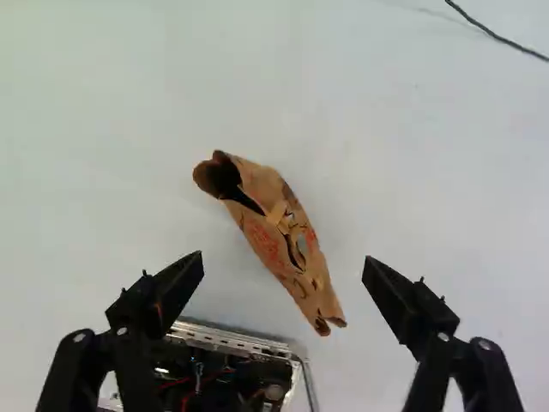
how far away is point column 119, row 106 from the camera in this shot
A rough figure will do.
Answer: 580mm
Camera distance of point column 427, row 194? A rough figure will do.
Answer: 674mm
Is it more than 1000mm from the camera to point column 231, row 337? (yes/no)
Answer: no
